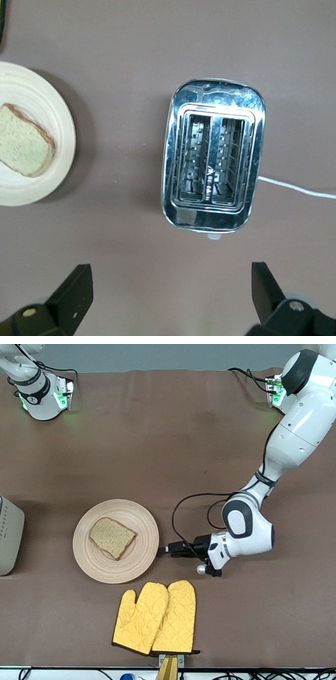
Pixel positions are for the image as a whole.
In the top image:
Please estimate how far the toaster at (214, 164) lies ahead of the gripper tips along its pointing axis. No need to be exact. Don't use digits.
twenty-seven centimetres
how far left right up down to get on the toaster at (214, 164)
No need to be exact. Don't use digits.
right by five centimetres, up by four centimetres
